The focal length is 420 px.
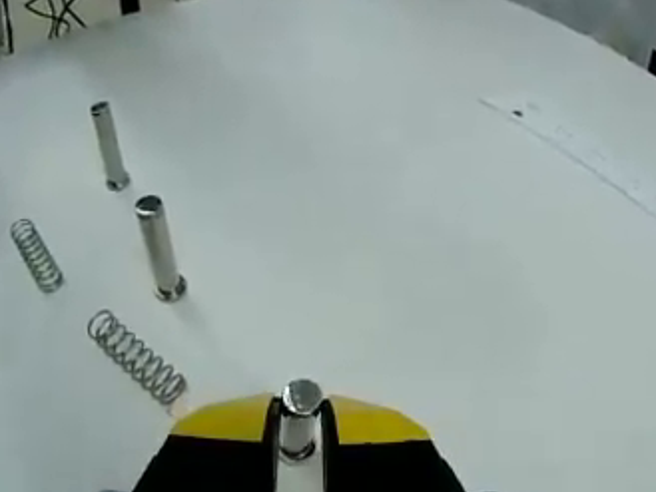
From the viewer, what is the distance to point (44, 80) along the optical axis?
34.5 centimetres

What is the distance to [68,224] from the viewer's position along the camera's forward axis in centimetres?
22.1

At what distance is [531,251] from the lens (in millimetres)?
250

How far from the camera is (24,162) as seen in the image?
25.5 centimetres

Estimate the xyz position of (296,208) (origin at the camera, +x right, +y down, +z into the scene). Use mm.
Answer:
(-19, -23, 253)

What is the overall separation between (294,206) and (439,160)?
0.403 ft

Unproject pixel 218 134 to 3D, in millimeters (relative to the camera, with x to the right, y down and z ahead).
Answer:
(-81, -83, 298)

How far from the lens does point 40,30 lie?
6.839ft

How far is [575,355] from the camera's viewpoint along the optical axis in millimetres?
199

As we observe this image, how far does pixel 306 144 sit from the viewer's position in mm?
300

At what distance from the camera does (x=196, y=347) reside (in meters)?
0.183

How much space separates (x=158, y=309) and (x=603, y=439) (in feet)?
0.769

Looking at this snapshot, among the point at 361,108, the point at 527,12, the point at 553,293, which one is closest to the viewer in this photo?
the point at 553,293

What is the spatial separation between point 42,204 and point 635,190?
486 mm

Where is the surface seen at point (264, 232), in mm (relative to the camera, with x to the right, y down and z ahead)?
(-36, -8, 236)

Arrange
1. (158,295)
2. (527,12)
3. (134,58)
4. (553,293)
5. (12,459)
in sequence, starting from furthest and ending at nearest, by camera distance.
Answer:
1. (527,12)
2. (134,58)
3. (553,293)
4. (158,295)
5. (12,459)

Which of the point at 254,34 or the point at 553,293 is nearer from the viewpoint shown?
the point at 553,293

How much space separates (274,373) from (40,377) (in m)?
0.111

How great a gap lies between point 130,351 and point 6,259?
11.1 centimetres

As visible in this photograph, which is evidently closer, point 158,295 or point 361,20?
point 158,295

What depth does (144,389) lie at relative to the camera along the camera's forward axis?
164 mm

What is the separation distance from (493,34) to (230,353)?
617mm
